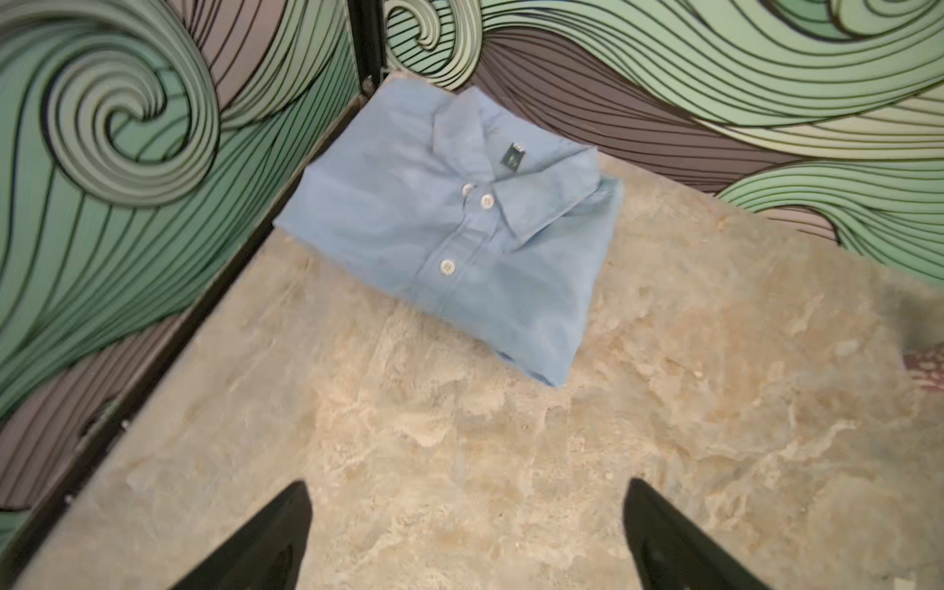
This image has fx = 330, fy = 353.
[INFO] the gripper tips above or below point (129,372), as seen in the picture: Below
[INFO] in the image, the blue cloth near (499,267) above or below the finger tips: Above
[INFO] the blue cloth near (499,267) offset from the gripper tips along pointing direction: 197 mm
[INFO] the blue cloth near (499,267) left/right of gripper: Right
